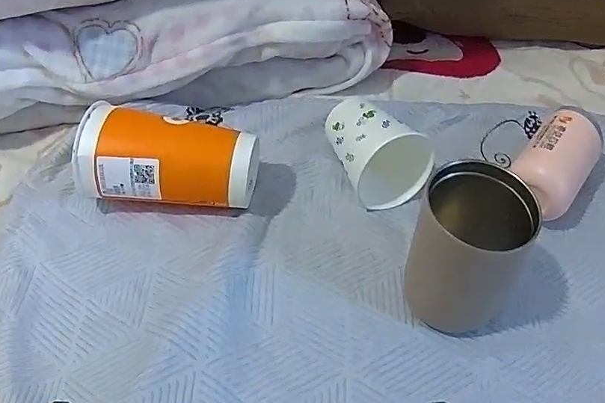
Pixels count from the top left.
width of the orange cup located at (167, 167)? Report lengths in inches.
2.8
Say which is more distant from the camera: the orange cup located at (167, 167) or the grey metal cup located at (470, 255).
orange cup
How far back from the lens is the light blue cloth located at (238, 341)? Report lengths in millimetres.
387
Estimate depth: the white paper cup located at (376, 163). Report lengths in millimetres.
413
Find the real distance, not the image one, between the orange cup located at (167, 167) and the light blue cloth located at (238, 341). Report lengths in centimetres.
14.1
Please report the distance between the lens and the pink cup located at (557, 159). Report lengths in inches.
15.6
